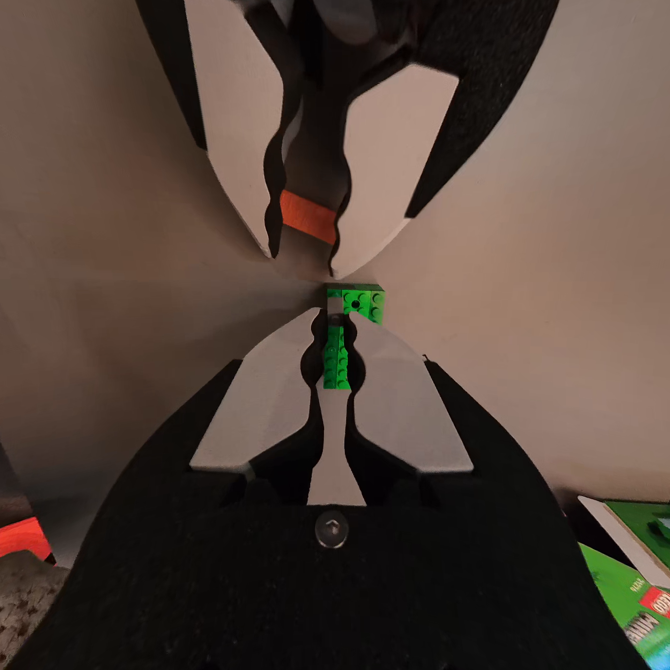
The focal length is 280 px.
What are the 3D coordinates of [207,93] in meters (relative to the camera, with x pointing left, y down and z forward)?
(0.038, -0.072, 0.084)

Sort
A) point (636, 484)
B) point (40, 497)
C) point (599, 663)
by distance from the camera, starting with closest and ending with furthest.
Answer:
point (599, 663)
point (40, 497)
point (636, 484)

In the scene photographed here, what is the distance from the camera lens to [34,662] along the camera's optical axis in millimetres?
39

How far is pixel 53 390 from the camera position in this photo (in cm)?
18.6

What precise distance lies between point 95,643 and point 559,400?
0.876ft

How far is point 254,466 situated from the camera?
0.063 m

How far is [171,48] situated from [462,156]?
86 millimetres

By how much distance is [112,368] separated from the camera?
182 mm

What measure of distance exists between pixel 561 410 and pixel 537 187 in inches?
6.49

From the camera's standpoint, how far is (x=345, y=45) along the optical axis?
12.6 cm

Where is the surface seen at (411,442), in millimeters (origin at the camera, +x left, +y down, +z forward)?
(-19, 26, 69)

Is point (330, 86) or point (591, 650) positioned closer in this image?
point (591, 650)

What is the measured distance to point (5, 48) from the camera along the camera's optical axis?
0.393 feet

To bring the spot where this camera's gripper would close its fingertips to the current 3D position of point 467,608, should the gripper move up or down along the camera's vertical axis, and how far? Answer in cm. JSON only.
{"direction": "down", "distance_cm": 5.0}

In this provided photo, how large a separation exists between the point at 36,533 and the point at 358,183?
1.890 metres

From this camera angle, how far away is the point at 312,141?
140mm

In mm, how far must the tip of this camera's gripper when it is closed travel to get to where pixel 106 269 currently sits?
132

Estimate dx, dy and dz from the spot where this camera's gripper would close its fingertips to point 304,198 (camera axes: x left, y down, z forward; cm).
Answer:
(1.6, -6.3, 0.6)

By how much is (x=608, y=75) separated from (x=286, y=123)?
0.163 metres

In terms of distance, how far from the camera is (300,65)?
83 mm

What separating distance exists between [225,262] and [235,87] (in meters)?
0.091

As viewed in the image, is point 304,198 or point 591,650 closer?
point 591,650

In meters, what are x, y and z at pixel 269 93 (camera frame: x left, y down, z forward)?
(0.019, -0.069, 0.080)

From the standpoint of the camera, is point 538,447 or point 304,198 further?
point 538,447

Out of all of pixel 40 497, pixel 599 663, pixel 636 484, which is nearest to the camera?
pixel 599 663

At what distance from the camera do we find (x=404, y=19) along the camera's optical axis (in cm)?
6.6

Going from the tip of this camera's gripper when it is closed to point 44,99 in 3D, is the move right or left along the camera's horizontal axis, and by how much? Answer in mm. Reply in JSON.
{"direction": "left", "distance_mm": 131}
